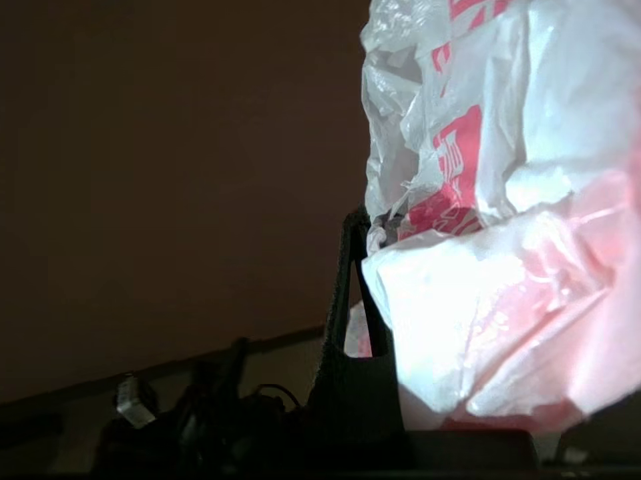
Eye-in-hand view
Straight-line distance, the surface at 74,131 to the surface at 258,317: three hundred sixty-eight millimetres.
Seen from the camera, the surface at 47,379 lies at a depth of six hundred forty-six millimetres.
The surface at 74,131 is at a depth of five hundred fifty millimetres.
